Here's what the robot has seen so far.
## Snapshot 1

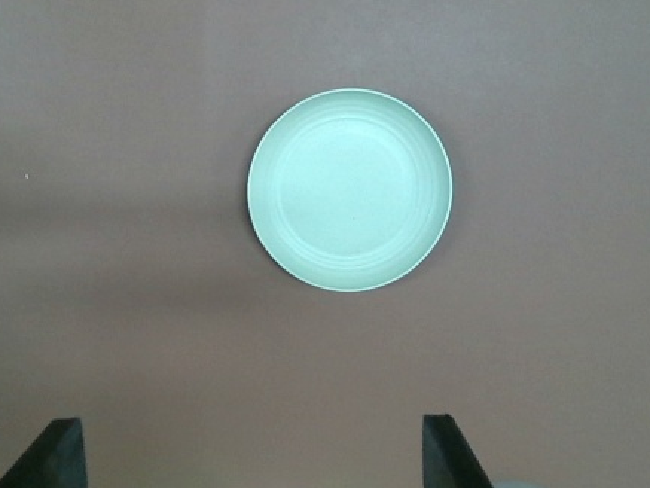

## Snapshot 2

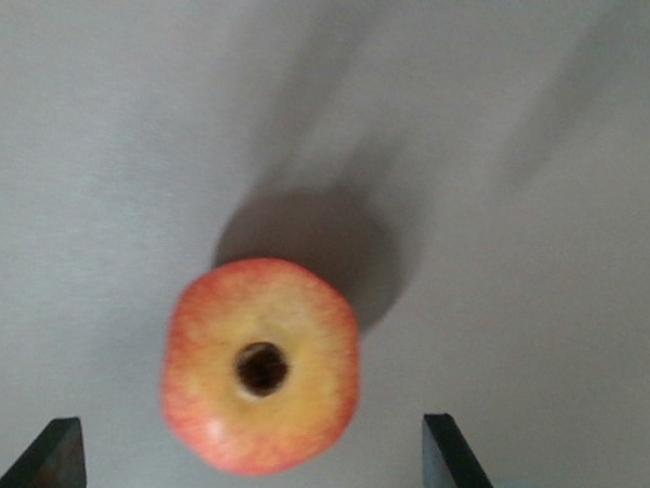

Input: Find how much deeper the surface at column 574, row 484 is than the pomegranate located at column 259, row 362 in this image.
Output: 0.099m
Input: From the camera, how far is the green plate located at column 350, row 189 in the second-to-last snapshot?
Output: 0.651m
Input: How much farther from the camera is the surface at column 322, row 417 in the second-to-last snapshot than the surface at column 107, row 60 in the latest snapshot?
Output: 0.518m
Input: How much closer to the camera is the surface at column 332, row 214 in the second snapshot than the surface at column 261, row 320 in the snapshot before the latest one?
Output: 0.460m
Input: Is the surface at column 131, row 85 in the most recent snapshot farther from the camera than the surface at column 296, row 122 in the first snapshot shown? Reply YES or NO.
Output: NO
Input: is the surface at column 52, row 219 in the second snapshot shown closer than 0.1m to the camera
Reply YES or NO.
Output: NO
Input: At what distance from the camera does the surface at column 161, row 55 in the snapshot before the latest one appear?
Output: 0.616m
